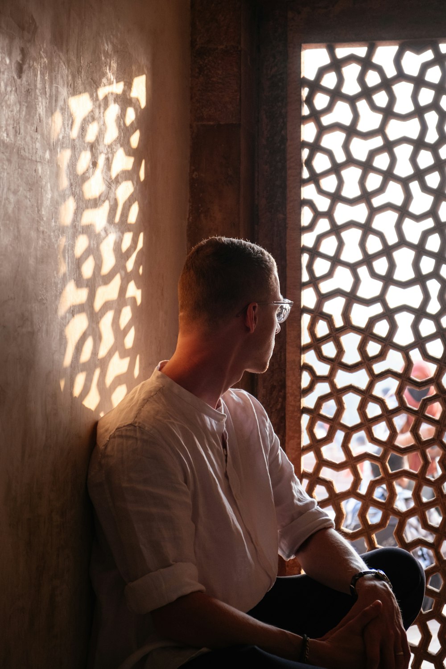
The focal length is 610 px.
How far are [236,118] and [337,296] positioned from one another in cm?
87

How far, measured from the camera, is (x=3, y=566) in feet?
3.87

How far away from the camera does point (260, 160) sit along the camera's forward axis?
8.98 feet

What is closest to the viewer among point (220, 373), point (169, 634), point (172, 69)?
point (169, 634)

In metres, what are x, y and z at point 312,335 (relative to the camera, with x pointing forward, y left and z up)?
(2.65, -0.39, 0.00)

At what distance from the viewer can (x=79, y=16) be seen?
60.3 inches

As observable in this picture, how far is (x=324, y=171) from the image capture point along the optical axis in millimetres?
2664

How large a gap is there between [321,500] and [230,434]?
921 millimetres

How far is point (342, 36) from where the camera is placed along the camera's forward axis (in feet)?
8.68

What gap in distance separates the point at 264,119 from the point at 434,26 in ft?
2.59

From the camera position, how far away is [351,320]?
8.62ft

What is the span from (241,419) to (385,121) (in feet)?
4.85

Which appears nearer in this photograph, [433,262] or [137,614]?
[137,614]

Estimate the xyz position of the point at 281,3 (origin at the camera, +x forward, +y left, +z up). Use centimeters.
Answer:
(272, -26, 146)

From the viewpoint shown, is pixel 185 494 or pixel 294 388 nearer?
pixel 185 494

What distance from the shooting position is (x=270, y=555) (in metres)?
1.77

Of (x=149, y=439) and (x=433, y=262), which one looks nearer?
(x=149, y=439)

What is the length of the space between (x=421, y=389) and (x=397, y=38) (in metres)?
1.48

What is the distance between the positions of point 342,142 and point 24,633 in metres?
2.21

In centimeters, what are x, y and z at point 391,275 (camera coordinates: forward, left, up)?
(258, -71, 25)

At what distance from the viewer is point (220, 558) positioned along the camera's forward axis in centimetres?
160

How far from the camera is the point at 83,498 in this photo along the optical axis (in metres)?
1.55

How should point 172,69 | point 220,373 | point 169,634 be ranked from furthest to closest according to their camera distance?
1. point 172,69
2. point 220,373
3. point 169,634
